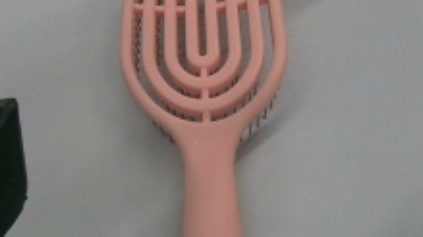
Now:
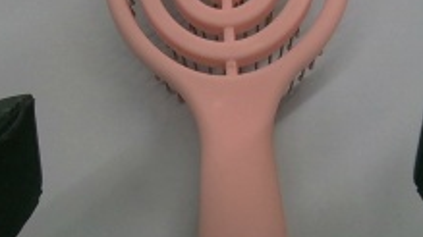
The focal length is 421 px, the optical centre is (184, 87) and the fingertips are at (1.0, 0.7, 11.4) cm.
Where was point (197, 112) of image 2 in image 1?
[182, 149]
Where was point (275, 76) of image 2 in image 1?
[237, 122]
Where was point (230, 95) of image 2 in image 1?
[205, 136]
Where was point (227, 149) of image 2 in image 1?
[202, 175]
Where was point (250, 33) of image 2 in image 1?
[220, 93]
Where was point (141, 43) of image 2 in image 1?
[144, 99]
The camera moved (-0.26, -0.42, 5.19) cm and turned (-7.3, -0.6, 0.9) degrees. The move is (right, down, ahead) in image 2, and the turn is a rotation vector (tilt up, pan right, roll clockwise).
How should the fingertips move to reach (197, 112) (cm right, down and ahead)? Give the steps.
Match in image 1: (182, 149)
Lens distortion: small
Corrected for the turn = (182, 149) rotated by (7.3, 0.6, -0.9) degrees = (187, 95)
Disparity in y = 95 - 112 = -17 px
Pixels from centre = 95 - 87 = 8 px
Depth = (focal length * move down - pixels from centre * move ahead) / disparity = (421 * (-0.42) - 8 * 5.19) / (-17) = (-176.82 - 41.52) / (-17) = -218.34 / (-17) = 12.8 cm
Right of the camera = (x - centre x) * depth / focal length = (197 - 184) * 12.8 / 421 = 0.4 cm
Down from the camera = (y - centre y) * depth / focal length = (112 - 87) * 12.8 / 421 = 0.8 cm
Offset = (right, down, depth) - fingertips = (0.4, 0.8, 12.8) - (1.0, 0.7, 11.4) = (-0.6, 0.1, 1.4) cm
Would closing now pinch that exact spot? maybe
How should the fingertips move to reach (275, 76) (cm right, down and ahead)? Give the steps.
Match in image 1: (237, 122)
Lens distortion: small
Corrected for the turn = (237, 122) rotated by (7.3, 0.6, -0.9) degrees = (241, 67)
Disparity in x = 241 - 275 = -34 px
Pixels from centre = 241 - 184 = 57 px
Depth = (focal length * move right - pixels from centre * move ahead) / disparity = (421 * (-0.26) - 57 * 5.19) / (-34) = (-109.46 - 295.83) / (-34) = -405.29 / (-34) = 11.9 cm
Right of the camera = (x - centre x) * depth / focal length = (275 - 184) * 11.9 / 421 = 2.6 cm
Down from the camera = (y - centre y) * depth / focal length = (76 - 87) * 11.9 / 421 = -0.3 cm
Offset = (right, down, depth) - fingertips = (2.6, -0.3, 11.9) - (1.0, 0.7, 11.4) = (1.6, -1.0, 0.5) cm
Would closing now pinch that exact spot? maybe
